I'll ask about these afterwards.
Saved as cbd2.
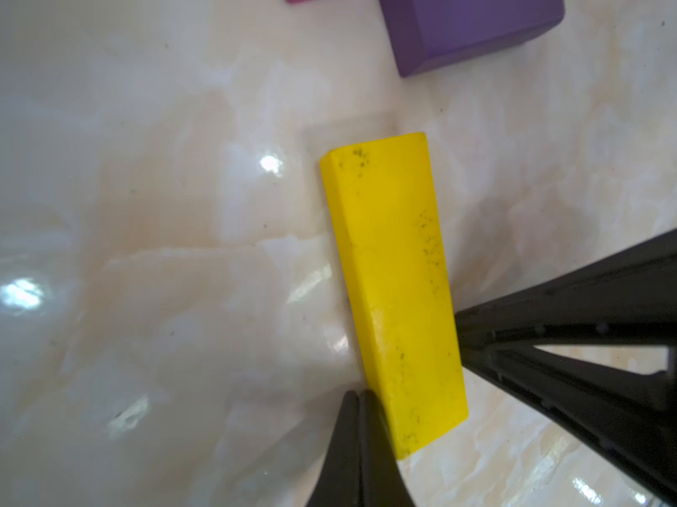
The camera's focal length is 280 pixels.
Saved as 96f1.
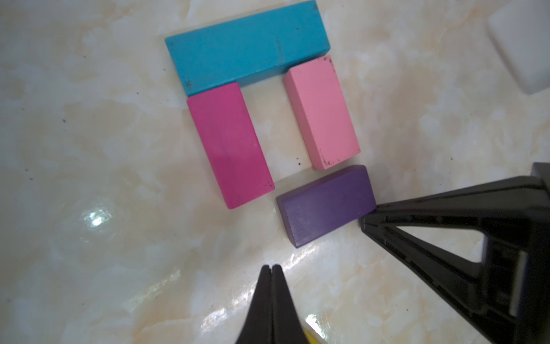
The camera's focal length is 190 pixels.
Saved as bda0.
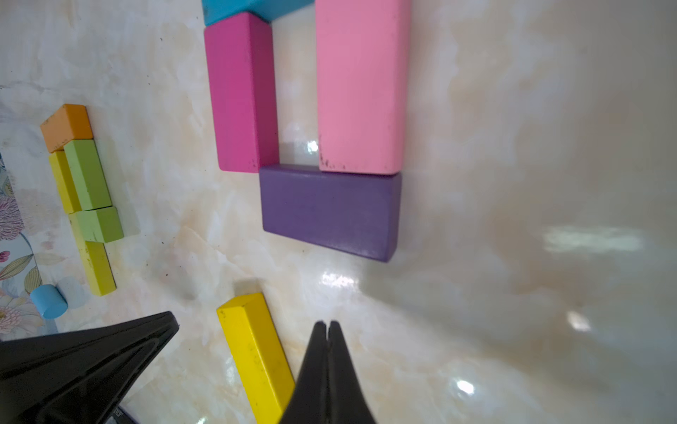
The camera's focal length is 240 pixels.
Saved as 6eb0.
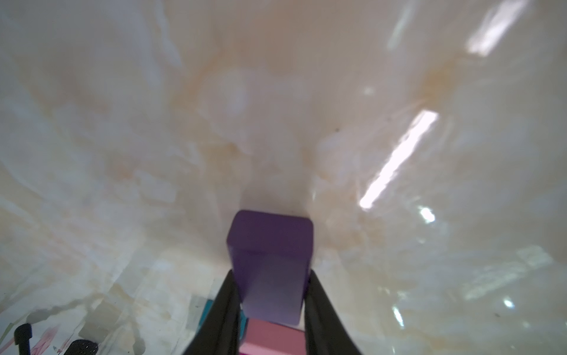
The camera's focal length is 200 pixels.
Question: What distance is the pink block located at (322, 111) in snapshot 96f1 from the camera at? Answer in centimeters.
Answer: around 11.6 centimetres

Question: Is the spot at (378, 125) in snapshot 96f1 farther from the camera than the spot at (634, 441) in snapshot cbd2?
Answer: yes

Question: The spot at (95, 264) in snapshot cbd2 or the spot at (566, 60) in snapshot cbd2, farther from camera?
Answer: the spot at (566, 60) in snapshot cbd2

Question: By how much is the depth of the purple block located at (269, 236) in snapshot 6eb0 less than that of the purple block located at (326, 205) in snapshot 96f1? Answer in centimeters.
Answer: 5.2 centimetres

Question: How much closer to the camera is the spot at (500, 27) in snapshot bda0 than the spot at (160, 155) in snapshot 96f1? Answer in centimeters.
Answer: 4.1 centimetres

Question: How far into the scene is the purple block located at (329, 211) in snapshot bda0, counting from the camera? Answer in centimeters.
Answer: around 9.3 centimetres

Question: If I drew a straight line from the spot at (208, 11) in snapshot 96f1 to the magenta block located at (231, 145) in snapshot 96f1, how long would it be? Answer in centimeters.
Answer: around 7.8 centimetres

